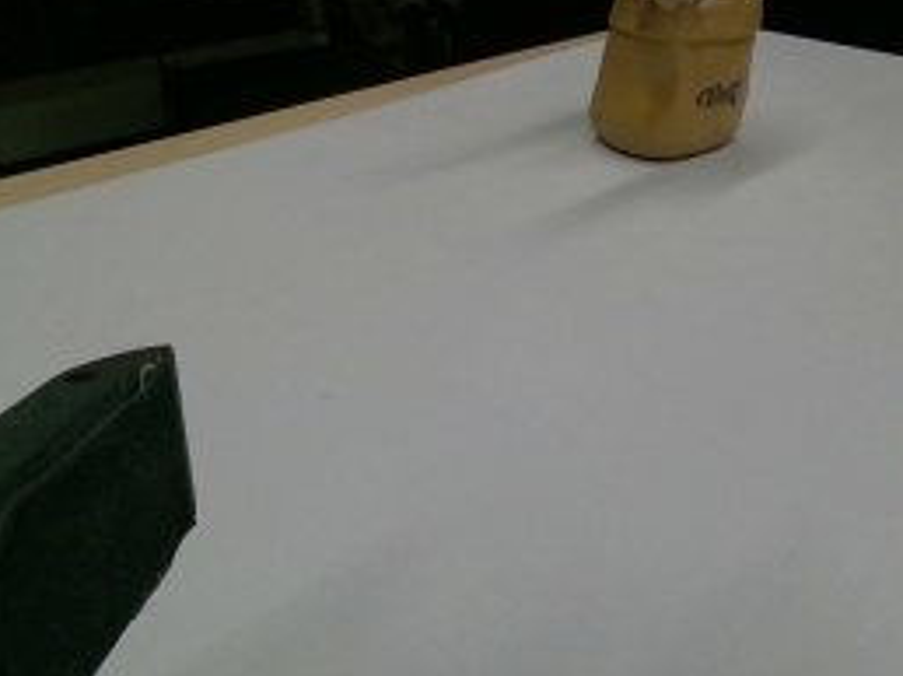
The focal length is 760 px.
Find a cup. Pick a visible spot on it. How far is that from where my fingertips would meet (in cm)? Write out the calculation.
Where the fingertips would meet: at (576, 414), depth ≈ 11.2 cm
Cup: at (680, 50), depth ≈ 36.5 cm
Forward = object depth - fingertip depth = 36.5 - 11.2 = 25.3 cm
Right of the fingertips ≈ 7.5 cm
Down from the fingertips ≈ -16.1 cm
Total distance = √(forward² + right² + down²) = √(25.3² + 7.5² + (-16.1)²) = 30.9 cm
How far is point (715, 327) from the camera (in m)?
0.269
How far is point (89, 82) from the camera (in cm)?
142.6
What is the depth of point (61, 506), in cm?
6.8
